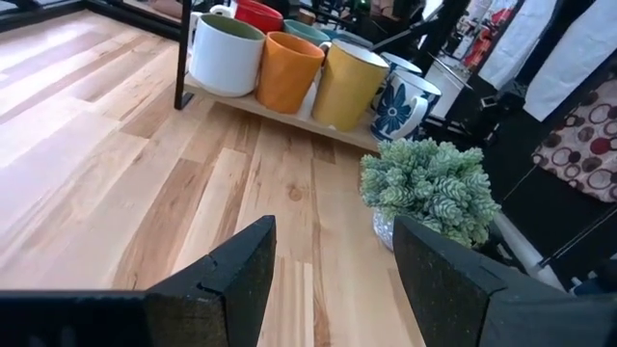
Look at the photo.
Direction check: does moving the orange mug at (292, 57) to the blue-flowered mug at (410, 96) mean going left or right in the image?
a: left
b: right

b

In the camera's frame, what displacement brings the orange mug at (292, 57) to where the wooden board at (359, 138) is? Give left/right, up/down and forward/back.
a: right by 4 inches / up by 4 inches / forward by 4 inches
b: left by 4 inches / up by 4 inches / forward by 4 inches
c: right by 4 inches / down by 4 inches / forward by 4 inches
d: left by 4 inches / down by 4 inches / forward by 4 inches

c

